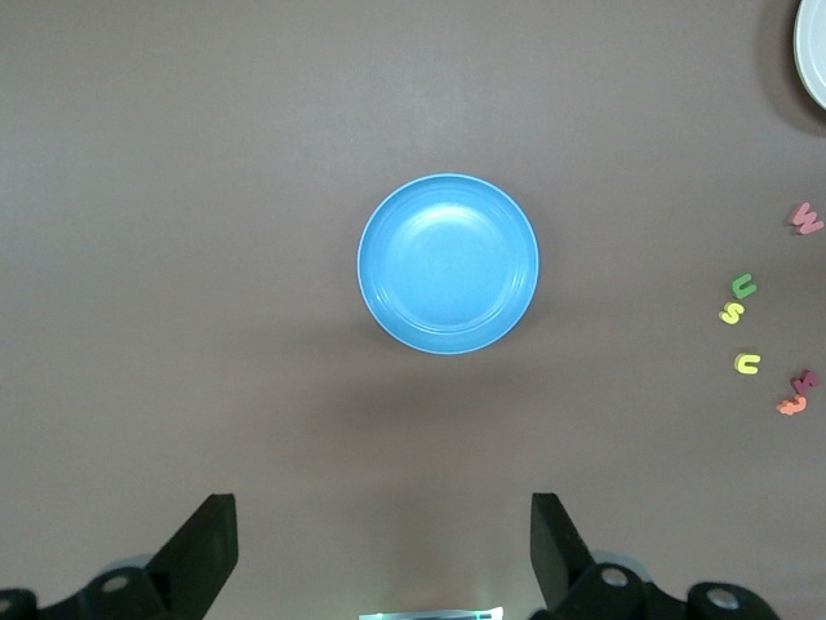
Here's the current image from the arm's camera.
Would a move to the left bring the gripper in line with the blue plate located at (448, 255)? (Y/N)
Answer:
N.
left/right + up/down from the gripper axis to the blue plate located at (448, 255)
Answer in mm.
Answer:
right by 45 / up by 95
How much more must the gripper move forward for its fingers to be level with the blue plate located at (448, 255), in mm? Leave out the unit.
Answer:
407
